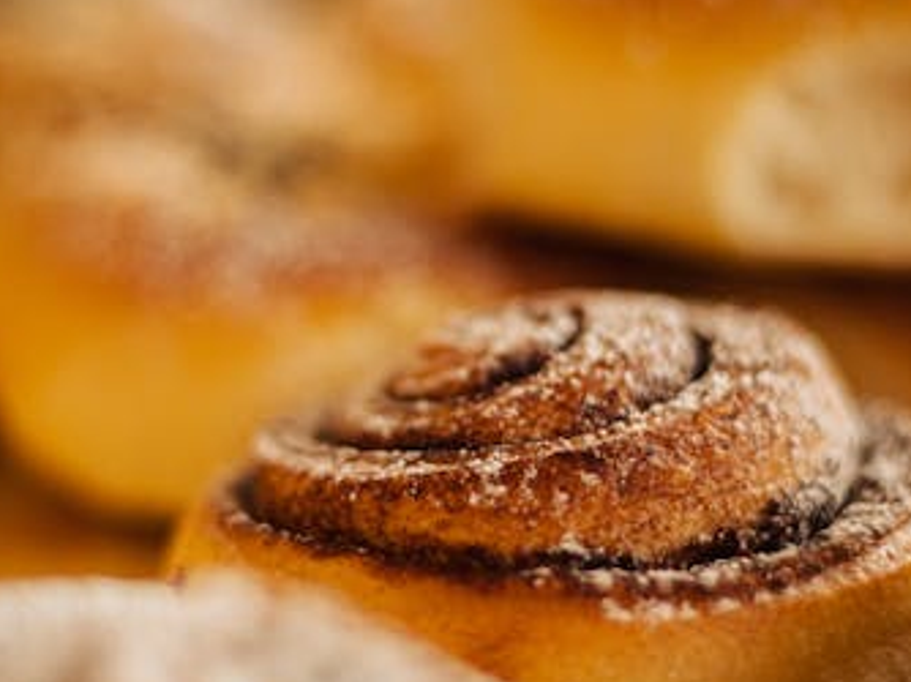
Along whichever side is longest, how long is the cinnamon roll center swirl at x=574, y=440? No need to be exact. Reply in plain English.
Maybe 3 inches.
